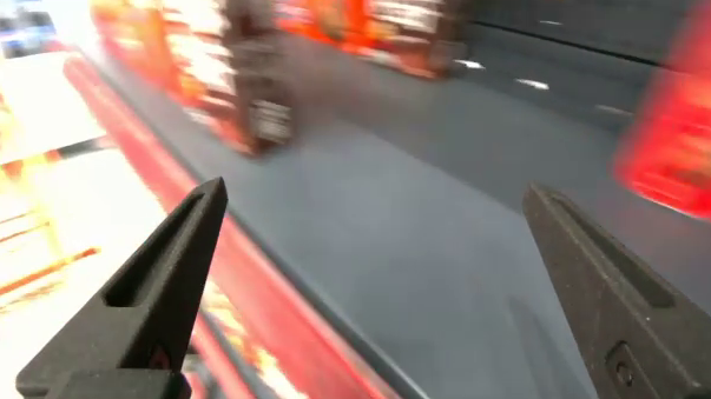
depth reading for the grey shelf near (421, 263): 239 mm
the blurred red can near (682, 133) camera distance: 266 mm
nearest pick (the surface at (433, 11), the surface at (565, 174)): the surface at (565, 174)
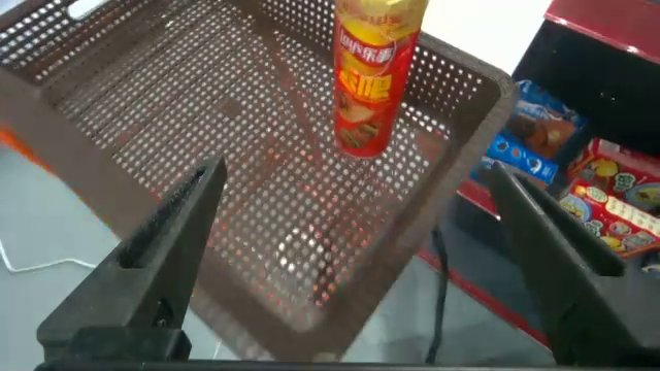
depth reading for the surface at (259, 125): 417 mm
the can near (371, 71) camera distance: 279 mm
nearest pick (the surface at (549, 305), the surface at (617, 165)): the surface at (549, 305)
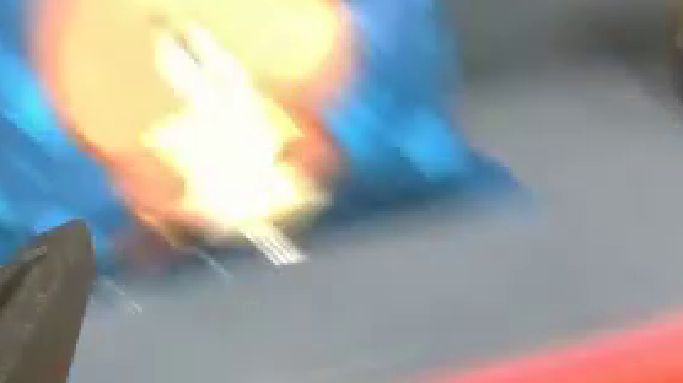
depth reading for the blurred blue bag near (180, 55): 256 mm
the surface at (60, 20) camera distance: 242 mm
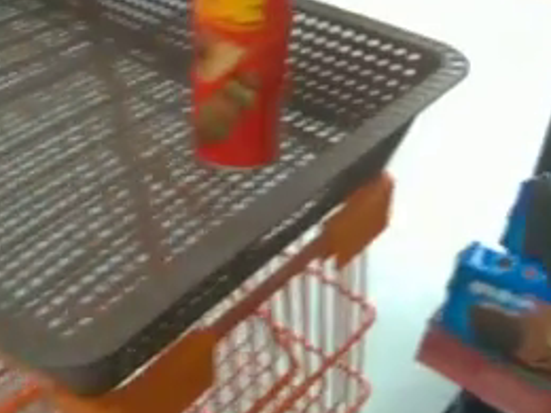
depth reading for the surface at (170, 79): 559 mm
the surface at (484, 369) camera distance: 751 mm
